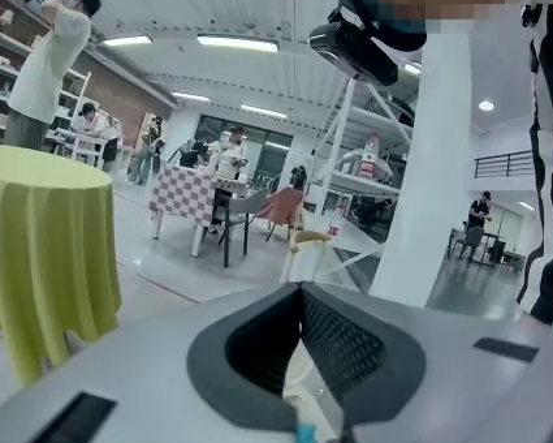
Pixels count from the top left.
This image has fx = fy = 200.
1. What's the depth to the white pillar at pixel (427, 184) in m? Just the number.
0.85
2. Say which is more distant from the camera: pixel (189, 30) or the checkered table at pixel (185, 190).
pixel (189, 30)
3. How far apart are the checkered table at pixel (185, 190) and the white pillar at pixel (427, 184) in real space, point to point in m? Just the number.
1.89
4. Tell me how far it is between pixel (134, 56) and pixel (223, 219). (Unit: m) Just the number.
5.05
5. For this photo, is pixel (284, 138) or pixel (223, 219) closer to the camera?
pixel (223, 219)
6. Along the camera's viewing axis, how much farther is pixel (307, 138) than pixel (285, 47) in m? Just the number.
2.56
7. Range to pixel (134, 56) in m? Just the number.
3.21
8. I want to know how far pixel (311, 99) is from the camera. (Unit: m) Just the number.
3.84
